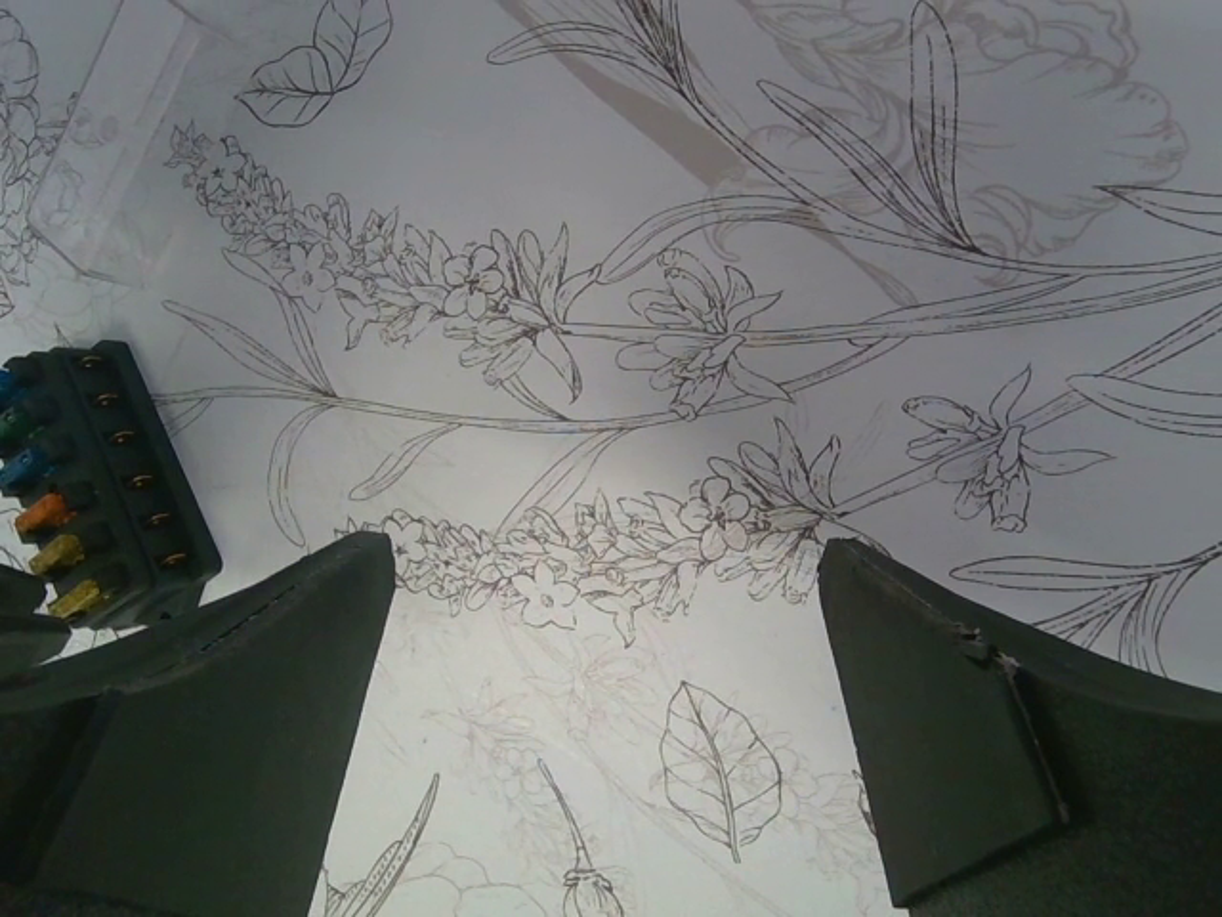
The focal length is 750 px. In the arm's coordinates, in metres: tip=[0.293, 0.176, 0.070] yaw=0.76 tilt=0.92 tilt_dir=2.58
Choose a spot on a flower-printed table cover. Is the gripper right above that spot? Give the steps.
Flower-printed table cover: pixel (617, 304)
Going straight down, the gripper lands at: (668, 529)
Gap right in the picture ≈ -0.014 m
Gap up in the picture ≈ 0.063 m
Picture right, in the arm's axes = (cos(yaw), sin(yaw)) = (cos(0.76), sin(0.76)) = (0.725, 0.689)
Picture up, in the arm's axes = (-sin(yaw), cos(yaw)) = (-0.689, 0.725)
Move = gap right · picture right + gap up · picture up = -0.014 · (0.725, 0.689) + 0.063 · (-0.689, 0.725) = (-0.054, 0.036) m
Goal = tip + move = (0.293, 0.176) + (-0.054, 0.036) = (0.239, 0.212) m
Length of the move = √((-0.054)² + 0.036²) = 0.065 m
Lined up (within 0.02 m)? 0.065 ≥ 0.02, so no
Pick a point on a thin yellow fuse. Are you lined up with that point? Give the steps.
Thin yellow fuse: pixel (86, 597)
Going straight down, the gripper lands at: (668, 529)
Gap right in the picture ≈ -0.181 m
Gap up in the picture ≈ -0.022 m
Picture right, in the arm's axes = (cos(yaw), sin(yaw)) = (cos(0.76), sin(0.76)) = (0.725, 0.689)
Picture up, in the arm's axes = (-sin(yaw), cos(yaw)) = (-0.689, 0.725)
Move = gap right · picture right + gap up · picture up = -0.181 · (0.725, 0.689) + (-0.022) · (-0.689, 0.725) = (-0.116, -0.141) m
Goal = tip + move = (0.293, 0.176) + (-0.116, -0.141) = (0.177, 0.035) m
Length of the move = √((-0.116)² + (-0.141)²) = 0.183 m
Lined up (within 0.02 m)? 0.183 ≥ 0.02, so no
